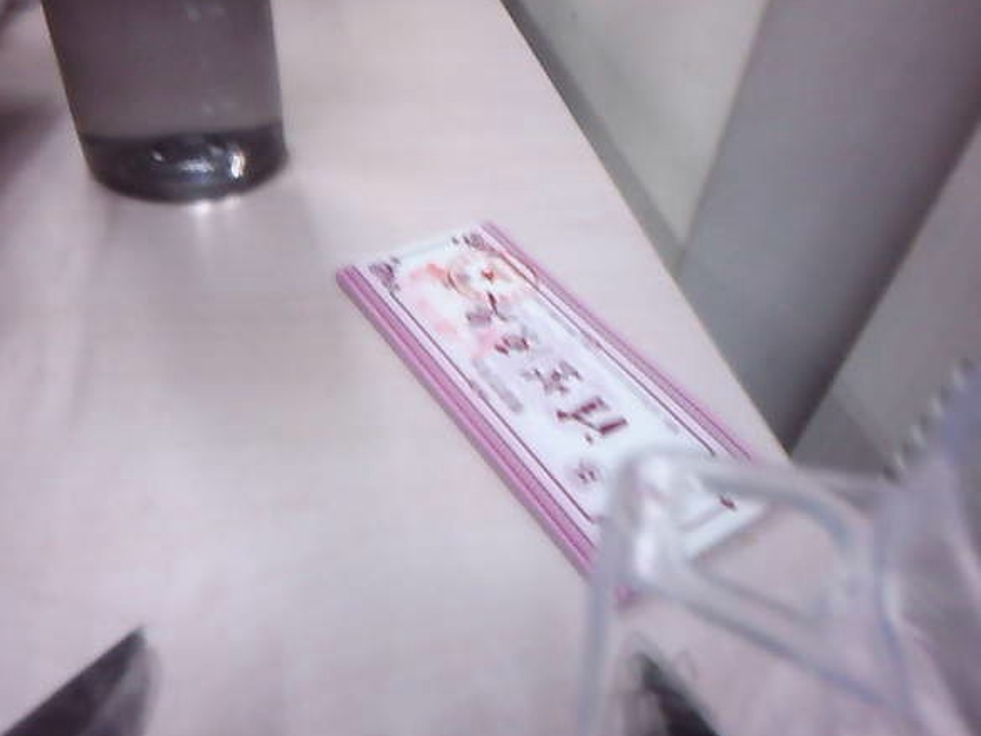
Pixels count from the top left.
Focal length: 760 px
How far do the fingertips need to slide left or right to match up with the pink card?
3.0 centimetres to the right

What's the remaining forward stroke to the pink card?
12.0 centimetres

